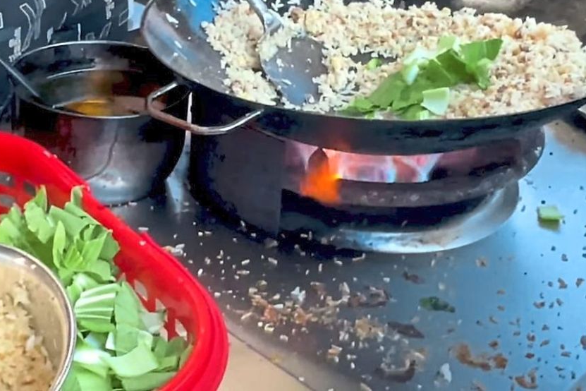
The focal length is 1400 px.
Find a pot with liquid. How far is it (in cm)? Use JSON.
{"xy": [101, 114], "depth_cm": 184.5}
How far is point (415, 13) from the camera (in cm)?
202.1
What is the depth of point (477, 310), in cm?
166.9
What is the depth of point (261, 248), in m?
1.761
